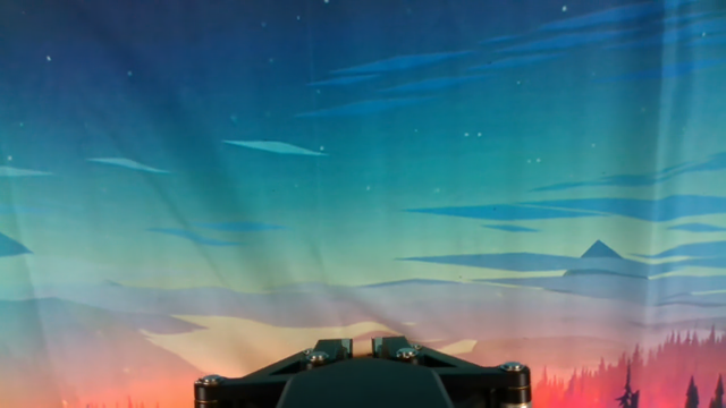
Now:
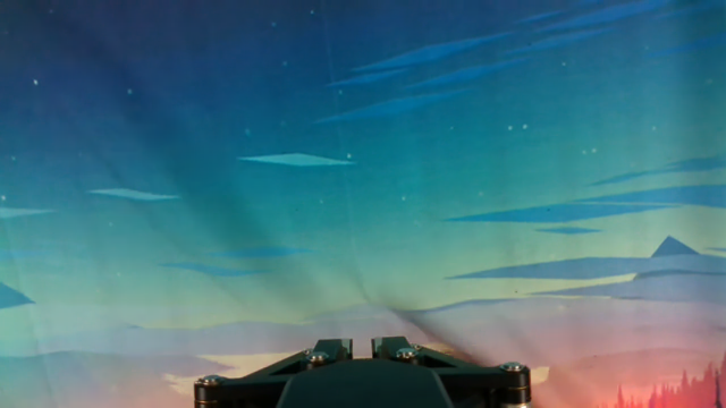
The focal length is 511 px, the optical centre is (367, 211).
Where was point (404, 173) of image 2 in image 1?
[370, 167]
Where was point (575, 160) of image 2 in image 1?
[521, 167]
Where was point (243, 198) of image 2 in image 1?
[226, 177]
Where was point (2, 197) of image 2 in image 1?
[9, 158]
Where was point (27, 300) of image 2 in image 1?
[26, 250]
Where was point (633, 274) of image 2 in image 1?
[564, 271]
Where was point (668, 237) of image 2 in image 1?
[598, 241]
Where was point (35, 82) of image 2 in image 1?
[45, 57]
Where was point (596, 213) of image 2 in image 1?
[535, 215]
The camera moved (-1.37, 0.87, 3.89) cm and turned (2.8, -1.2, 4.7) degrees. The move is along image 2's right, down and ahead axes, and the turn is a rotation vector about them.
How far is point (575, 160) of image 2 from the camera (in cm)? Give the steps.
Match in image 1: (521, 167)
Lens distortion: small
Without the rotation = (521, 167) rotated by (-2.8, 1.2, -4.7) degrees = (529, 179)
Disparity in x = 529 - 575 = -46 px
Pixels from centre = 529 - 367 = 162 px
Depth = (focal length * move right - pixels from centre * move ahead) / disparity = (511 * (-1.37) - 162 * 3.89) / (-46) = (-700.07 - 630.18) / (-46) = -1330.25 / (-46) = 28.9 cm
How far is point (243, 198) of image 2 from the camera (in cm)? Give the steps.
Match in image 1: (226, 177)
Lens distortion: small
Without the rotation = (226, 177) rotated by (-2.8, 1.2, -4.7) degrees = (236, 213)
Disparity in y = 213 - 198 = 15 px
Pixels from centre = 213 - 211 = 2 px
Depth = (focal length * move down - pixels from centre * move ahead) / disparity = (511 * 0.87 - 2 * 3.89) / 15 = (444.57 - 7.78) / 15 = 436.79 / 15 = 29.1 cm
